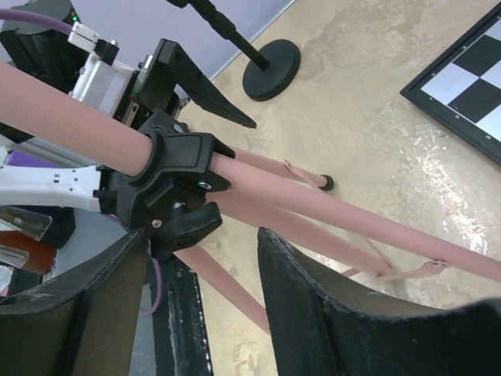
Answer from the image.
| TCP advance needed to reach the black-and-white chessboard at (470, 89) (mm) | 216 |
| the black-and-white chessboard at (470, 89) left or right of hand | right |
